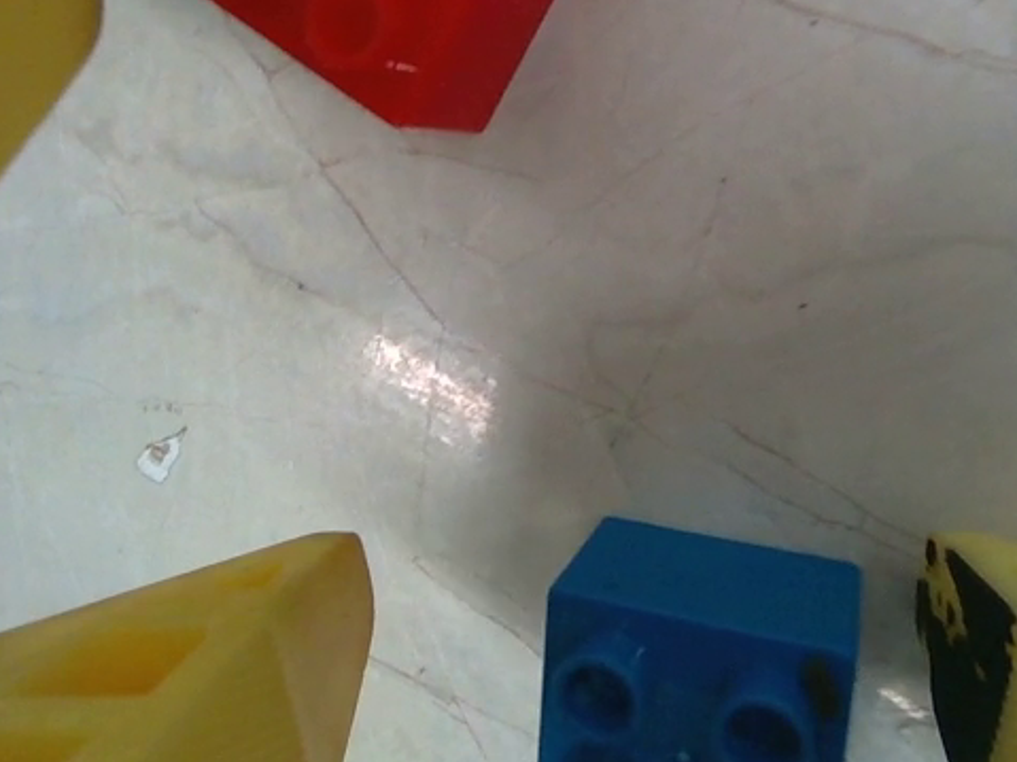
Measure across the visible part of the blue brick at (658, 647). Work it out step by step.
Real span ≈ 3.2 cm
Opposite edges: (545, 641), (857, 658)
Span in pixels = sqrt((857 - 545)^2 + (658 - 641)^2) = 312 px
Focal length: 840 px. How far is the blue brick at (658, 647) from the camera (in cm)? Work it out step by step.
Depth = focal length * real span / span in pixels = 840 * 3.2 / 312 = 8.6 cm
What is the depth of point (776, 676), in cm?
8.0
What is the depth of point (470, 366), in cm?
10.7
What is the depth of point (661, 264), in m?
0.099
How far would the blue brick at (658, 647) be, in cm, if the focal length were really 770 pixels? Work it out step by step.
Depth = focal length * real span / span in pixels = 770 * 3.2 / 312 = 7.9 cm
